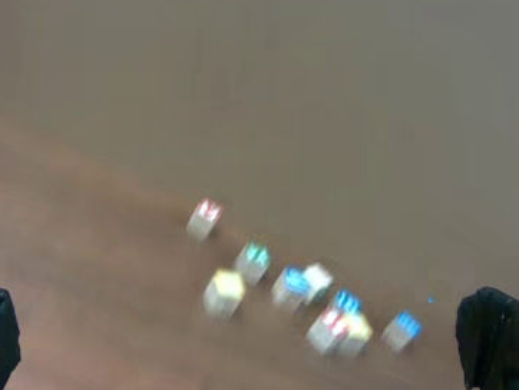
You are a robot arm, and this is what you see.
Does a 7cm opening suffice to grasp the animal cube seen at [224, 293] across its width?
Yes
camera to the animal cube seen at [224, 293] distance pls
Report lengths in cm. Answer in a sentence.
It's about 49.2cm away.
